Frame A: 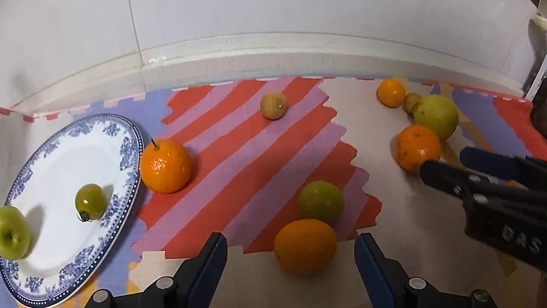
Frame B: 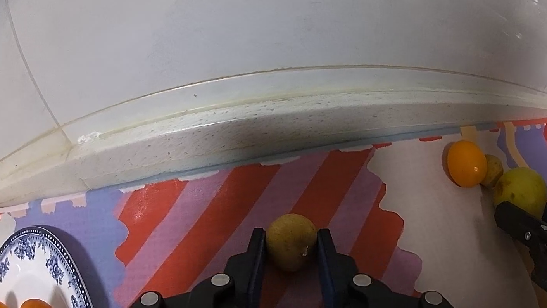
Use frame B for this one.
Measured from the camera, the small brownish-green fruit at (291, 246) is 0.104 m away.
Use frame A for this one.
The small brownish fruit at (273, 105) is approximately 0.027 m in width.
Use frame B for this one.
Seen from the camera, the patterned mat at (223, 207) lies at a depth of 0.136 m.
